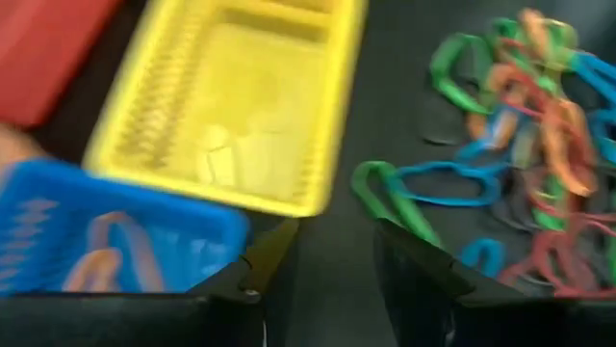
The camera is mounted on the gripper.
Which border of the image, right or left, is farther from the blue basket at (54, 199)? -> right
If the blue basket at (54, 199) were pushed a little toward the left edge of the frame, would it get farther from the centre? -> yes
